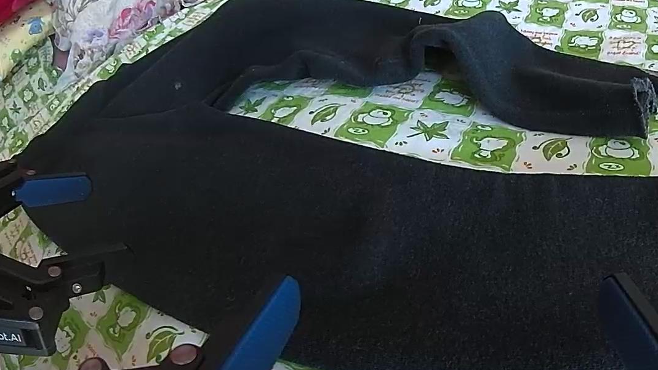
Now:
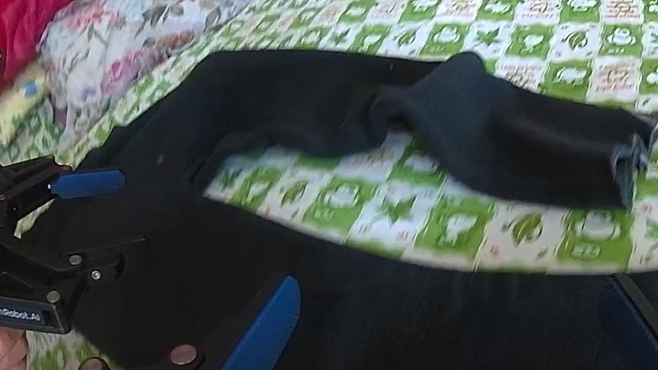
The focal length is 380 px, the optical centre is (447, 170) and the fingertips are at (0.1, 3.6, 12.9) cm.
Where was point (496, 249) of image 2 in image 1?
[529, 162]
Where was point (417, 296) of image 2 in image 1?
[459, 198]
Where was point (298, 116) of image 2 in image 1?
[331, 47]
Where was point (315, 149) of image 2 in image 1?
[348, 77]
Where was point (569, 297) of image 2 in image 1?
[604, 194]
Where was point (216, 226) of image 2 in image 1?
[243, 142]
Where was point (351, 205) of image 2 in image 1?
[386, 125]
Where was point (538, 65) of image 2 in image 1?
[554, 32]
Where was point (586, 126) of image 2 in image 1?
[602, 76]
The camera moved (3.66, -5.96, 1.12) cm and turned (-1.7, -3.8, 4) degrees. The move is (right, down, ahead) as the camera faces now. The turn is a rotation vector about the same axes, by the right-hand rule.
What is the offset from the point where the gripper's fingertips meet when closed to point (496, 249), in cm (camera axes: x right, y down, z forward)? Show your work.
Match in image 1: (529, 162)
Lens distortion: small
Corrected for the turn = (529, 162) rotated by (1.7, 3.8, -4) degrees = (555, 144)
Shift in y = 144 − 249 = -105 px
Pixels from centre = 144 − 170 = -26 px
Depth = (focal length × move down − pixels from centre × move ahead) ÷ shift = (380 × (-5.96) − (-26) × 1.12) ÷ (-105) = (-2264.8 − (-29.12)) ÷ (-105) = -2235.68 ÷ (-105) = 21.3 cm
Right of the camera = (x − centre x) × depth ÷ focal length = (496 − 447) × 21.3 ÷ 380 = 2.7 cm
Down from the camera = (y − centre y) × depth ÷ focal length = (249 − 170) × 21.3 ÷ 380 = 4.4 cm
From the fingertips = (right, down, depth) − fingertips = (2.7, 4.4, 21.3) − (0.1, 3.6, 12.9) = (2.6, 0.8, 8.4) cm
Is that point where the fingertips would close? no
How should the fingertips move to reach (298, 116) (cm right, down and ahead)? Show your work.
Match in image 1: (331, 47)
Lens distortion: small
Corrected for the turn = (331, 47) rotated by (1.7, 3.8, -4) degrees = (349, 44)
Shift in y = 44 − 116 = -72 px
Pixels from centre = 44 − 170 = -126 px
Depth = (focal length × move down − pixels from centre × move ahead) ÷ shift = (380 × (-5.96) − (-126) × 1.12) ÷ (-72) = (-2264.8 − (-141.12)) ÷ (-72) = -2123.68 ÷ (-72) = 29.5 cm
Right of the camera ≈ -12.3 cm
Down from the camera ≈ -4.4 cm
From the fingertips = (right, down, depth) − fingertips = (-12.3, -4.4, 29.5) − (0.1, 3.6, 12.9) = (-12.4, -8.0, 16.6) cm
Is that point where the fingertips would close? no
